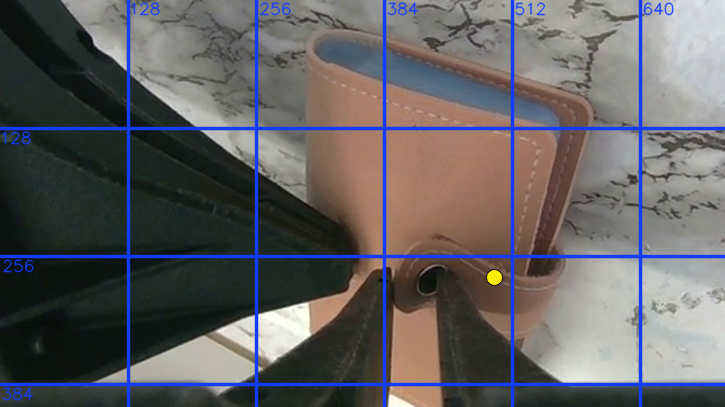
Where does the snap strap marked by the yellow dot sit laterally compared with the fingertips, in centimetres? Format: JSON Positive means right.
{"right_cm": 1.9}

